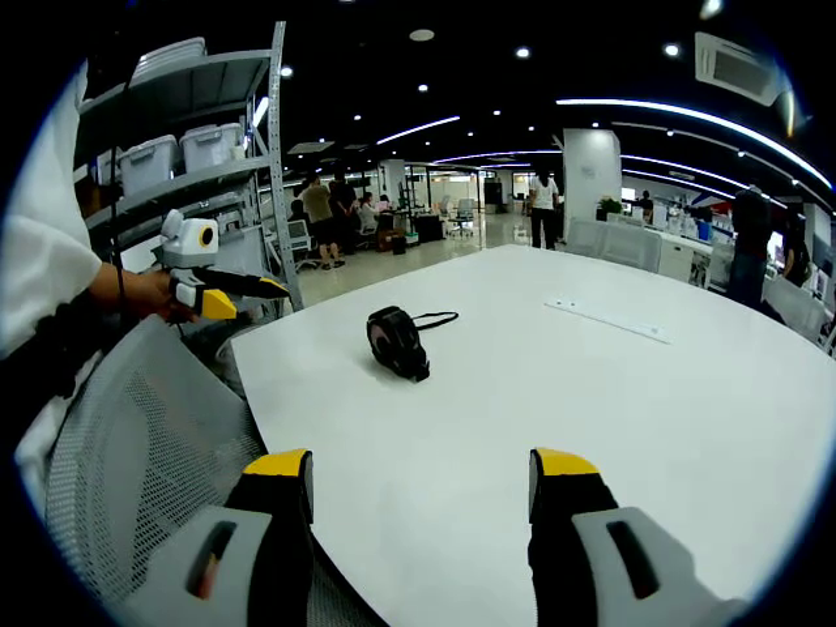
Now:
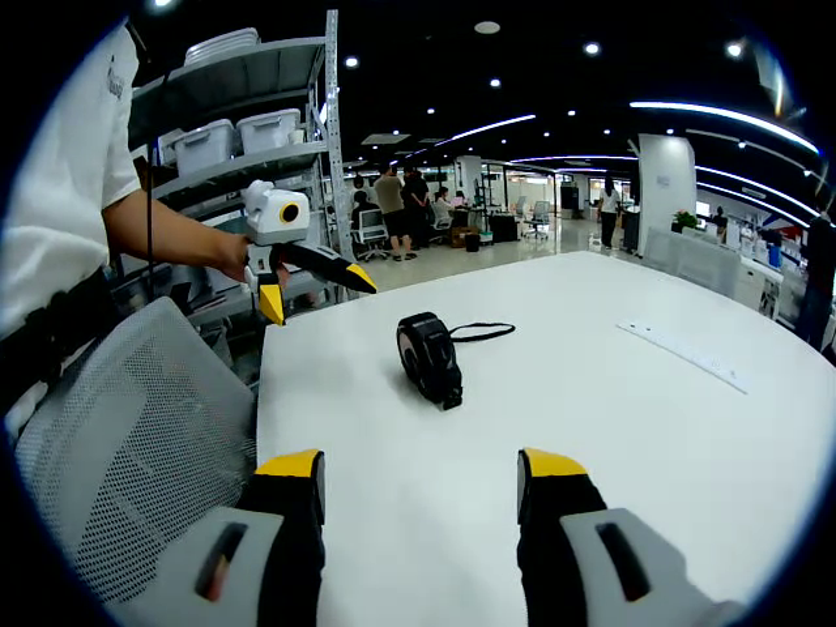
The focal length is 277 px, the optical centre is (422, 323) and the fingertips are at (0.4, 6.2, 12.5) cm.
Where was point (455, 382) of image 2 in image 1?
[421, 359]
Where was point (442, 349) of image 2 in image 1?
[410, 333]
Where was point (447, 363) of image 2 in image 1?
[413, 345]
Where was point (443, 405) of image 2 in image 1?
[415, 378]
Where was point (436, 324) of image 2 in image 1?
[402, 314]
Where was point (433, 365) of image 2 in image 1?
[403, 347]
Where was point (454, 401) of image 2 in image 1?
[423, 374]
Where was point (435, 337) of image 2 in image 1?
[403, 324]
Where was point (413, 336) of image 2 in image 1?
[385, 325]
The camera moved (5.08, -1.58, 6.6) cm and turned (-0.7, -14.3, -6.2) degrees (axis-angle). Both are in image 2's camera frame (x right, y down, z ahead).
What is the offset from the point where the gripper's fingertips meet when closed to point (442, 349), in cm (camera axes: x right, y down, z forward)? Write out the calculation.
Same point in image 1: (410, 333)
Lens distortion: small
Corrected for the turn = (410, 333) rotated by (0.7, 14.3, 6.2) degrees = (479, 332)
Shift in x = 479 − 442 = 37 px
Pixels from centre = 479 − 422 = 57 px
Depth = (focal length × move right − pixels from centre × move ahead) / shift = (277 × 5.08 − 57 × 6.6) / 37 = (1407.16 − 376.2) / 37 = 1030.96 / 37 = 27.9 cm
Right of the camera = (x − centre x) × depth / focal length = (442 − 422) × 27.9 / 277 = 2.0 cm
Down from the camera = (y − centre y) × depth / focal length = (349 − 323) × 27.9 / 277 = 2.6 cm
Offset = (right, down, depth) − fingertips = (2.0, 2.6, 27.9) − (0.4, 6.2, 12.5) = (1.6, -3.6, 15.4) cm
Is that point where the fingertips would close? no
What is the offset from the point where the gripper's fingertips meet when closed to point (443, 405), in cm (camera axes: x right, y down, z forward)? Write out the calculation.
Same point in image 1: (415, 378)
Lens distortion: small
Corrected for the turn = (415, 378) rotated by (0.7, 14.3, 6.2) degrees = (479, 378)
Shift in x = 479 − 443 = 36 px
Pixels from centre = 479 − 422 = 57 px
Depth = (focal length × move right − pixels from centre × move ahead) / shift = (277 × 5.08 − 57 × 6.6) / 36 = (1407.16 − 376.2) / 36 = 1030.96 / 36 = 28.6 cm
Right of the camera ≈ 2.2 cm
Down from the camera ≈ 8.8 cm
Offset = (right, down, depth) − fingertips = (2.2, 8.8, 28.6) − (0.4, 6.2, 12.5) = (1.8, 2.6, 16.1) cm
Is that point where the fingertips would close? no
